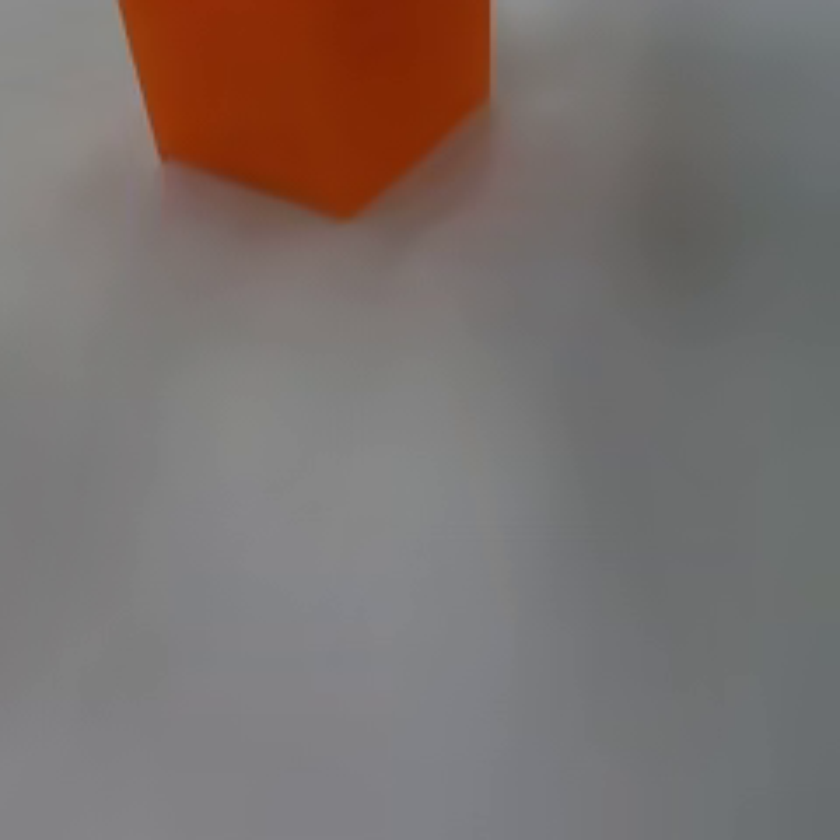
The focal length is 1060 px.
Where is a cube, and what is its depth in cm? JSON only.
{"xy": [309, 99], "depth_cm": 14.9}
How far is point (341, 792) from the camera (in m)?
0.102
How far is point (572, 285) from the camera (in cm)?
14.4
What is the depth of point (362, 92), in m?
0.152
